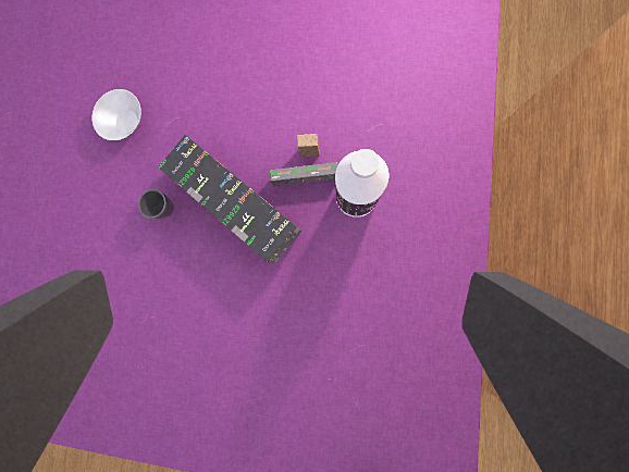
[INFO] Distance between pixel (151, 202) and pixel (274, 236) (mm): 242
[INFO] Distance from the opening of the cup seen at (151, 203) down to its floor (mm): 43
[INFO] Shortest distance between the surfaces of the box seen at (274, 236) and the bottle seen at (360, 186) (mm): 73
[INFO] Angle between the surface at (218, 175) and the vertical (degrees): 90
